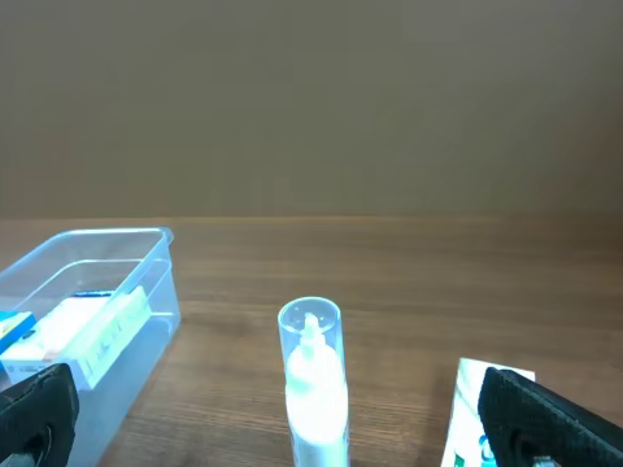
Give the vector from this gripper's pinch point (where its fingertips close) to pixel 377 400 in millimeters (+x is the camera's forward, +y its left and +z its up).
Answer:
(221, -54, -89)

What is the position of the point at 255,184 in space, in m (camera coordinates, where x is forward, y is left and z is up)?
(0.625, 0.085, 0.073)

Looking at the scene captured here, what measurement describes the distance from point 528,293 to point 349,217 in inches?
10.32

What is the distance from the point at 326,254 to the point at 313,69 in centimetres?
23.4

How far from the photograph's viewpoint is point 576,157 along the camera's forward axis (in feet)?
1.743

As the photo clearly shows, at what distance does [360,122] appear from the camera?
1.817ft

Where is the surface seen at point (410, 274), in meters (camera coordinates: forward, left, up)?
(0.467, -0.108, -0.045)

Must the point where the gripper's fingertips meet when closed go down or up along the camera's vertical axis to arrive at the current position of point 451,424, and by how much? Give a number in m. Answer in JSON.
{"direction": "down", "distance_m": 0.093}

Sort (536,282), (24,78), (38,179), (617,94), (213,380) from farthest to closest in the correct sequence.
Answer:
(38,179) > (24,78) > (617,94) > (536,282) > (213,380)

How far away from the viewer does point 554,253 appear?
0.481m

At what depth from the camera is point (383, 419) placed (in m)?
0.300

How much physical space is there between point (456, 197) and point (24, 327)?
523mm

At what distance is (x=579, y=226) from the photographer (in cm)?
53.0

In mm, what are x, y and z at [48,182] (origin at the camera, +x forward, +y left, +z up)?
(694, 450, 88)

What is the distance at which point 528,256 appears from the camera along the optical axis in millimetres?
480

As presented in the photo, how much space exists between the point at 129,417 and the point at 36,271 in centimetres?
16.5

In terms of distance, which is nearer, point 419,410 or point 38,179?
point 419,410

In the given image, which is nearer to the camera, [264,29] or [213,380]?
[213,380]

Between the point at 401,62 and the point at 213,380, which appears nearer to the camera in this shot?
the point at 213,380

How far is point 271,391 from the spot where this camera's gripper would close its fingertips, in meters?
0.255

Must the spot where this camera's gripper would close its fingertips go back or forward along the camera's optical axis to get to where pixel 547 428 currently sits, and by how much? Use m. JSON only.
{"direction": "back", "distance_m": 0.019}

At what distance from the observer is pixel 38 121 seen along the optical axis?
0.638 meters

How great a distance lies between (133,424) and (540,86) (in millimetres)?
543

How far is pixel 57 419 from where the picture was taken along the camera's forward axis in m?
0.083

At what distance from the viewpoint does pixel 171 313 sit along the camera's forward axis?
1.279 ft

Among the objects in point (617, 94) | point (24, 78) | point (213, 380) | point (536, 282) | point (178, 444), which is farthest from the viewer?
point (24, 78)

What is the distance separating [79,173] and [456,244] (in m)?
0.589
